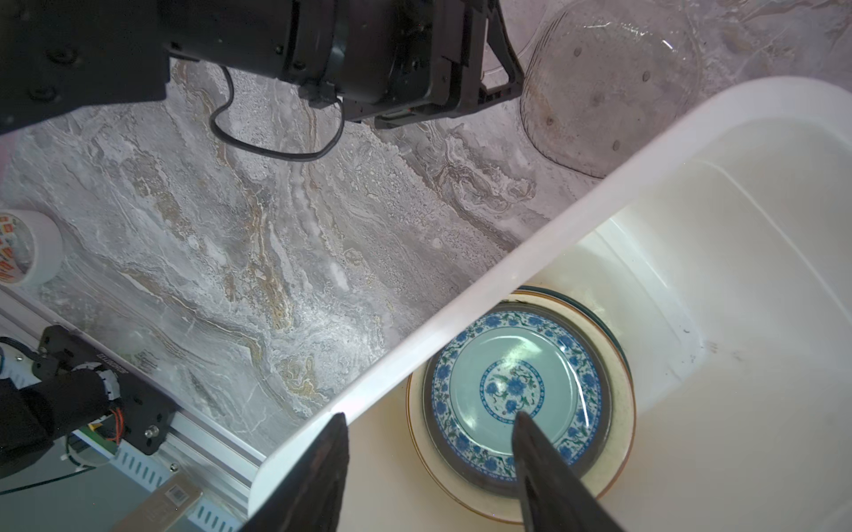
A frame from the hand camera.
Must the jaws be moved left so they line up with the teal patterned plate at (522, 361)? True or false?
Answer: false
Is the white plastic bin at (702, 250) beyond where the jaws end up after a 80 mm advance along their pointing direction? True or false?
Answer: true
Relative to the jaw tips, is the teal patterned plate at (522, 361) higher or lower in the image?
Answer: higher
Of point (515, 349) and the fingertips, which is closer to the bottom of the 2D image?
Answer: the fingertips
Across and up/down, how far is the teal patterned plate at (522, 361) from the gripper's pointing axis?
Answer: right 81 mm / down 98 mm
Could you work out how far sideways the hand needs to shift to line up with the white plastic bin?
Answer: right 201 mm
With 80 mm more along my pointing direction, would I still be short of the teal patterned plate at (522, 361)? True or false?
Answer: true
